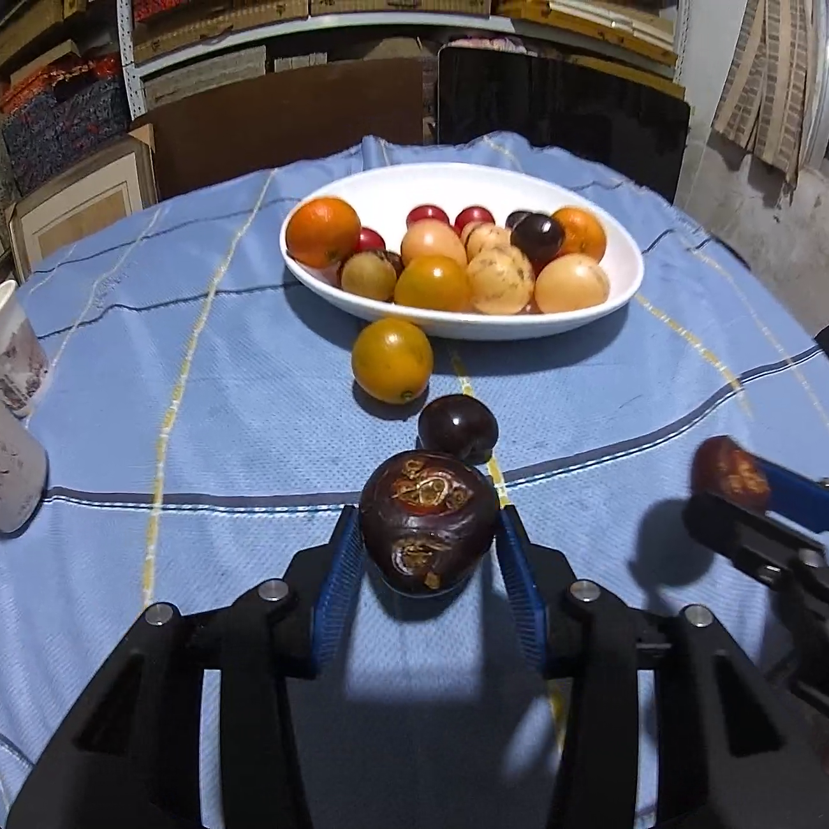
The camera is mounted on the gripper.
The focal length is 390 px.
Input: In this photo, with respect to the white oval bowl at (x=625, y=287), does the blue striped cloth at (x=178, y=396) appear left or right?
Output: Left.
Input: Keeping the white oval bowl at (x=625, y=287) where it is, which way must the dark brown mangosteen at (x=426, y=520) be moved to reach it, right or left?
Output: Right.
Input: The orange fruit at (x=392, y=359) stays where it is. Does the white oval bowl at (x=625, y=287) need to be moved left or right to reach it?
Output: Left.
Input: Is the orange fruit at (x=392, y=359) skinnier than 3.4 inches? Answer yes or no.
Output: Yes.
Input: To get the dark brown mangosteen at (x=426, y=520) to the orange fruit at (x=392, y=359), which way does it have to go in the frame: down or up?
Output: Up.
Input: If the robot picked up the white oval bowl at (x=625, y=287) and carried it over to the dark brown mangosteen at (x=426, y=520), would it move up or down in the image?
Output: Down.
